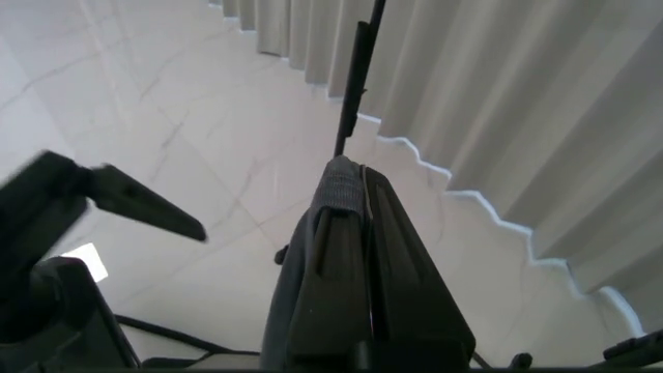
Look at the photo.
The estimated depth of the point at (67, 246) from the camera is 40.7 inches.
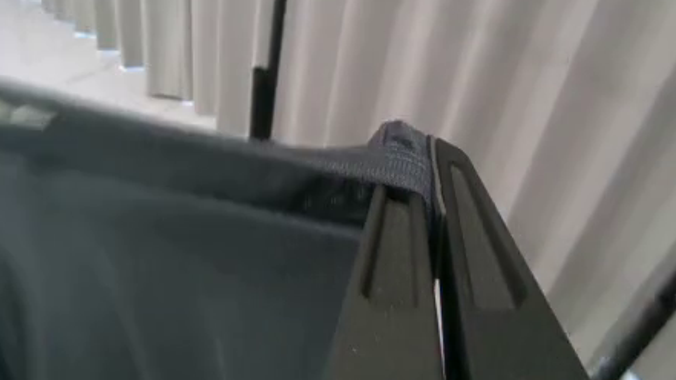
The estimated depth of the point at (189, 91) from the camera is 85.0 inches.
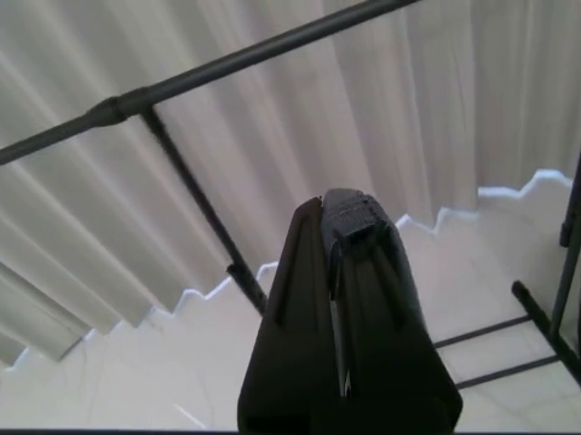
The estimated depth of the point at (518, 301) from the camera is 51.8 inches.
